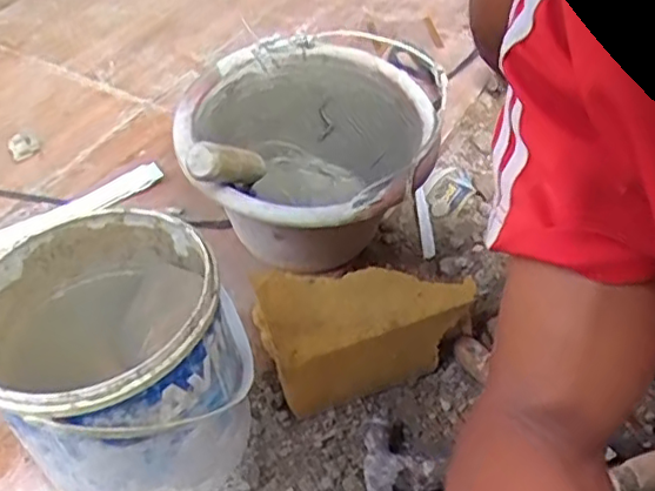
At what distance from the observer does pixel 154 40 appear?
3.577 ft

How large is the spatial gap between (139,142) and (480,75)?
18.95 inches

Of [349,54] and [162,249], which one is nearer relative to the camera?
[162,249]

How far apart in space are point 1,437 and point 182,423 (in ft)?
0.754

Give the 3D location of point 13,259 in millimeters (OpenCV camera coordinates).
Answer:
(-238, 10, 520)

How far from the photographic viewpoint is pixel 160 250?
1.852 ft

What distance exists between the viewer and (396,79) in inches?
28.00

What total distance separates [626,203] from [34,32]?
3.498 feet

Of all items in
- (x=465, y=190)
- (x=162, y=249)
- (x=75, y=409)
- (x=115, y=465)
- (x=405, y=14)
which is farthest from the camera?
(x=405, y=14)

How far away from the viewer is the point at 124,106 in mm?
949

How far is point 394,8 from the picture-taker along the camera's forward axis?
1.112 meters

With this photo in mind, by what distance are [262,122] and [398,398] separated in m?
0.333

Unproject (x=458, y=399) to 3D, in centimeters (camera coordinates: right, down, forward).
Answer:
(11.4, 13.6, 60.2)

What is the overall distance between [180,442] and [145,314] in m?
0.115

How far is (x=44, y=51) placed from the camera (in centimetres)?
105.5

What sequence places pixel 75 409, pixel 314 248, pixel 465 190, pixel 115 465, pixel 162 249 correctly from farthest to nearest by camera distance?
pixel 465 190 > pixel 314 248 > pixel 162 249 > pixel 115 465 > pixel 75 409

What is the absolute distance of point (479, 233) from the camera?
2.510 ft

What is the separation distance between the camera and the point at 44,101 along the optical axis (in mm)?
954

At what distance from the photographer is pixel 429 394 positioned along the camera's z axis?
610mm

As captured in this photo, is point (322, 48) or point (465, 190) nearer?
point (322, 48)

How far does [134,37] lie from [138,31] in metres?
0.020

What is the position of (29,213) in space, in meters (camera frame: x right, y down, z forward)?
(-0.341, -0.037, 0.786)

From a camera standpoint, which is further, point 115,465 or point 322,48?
point 322,48
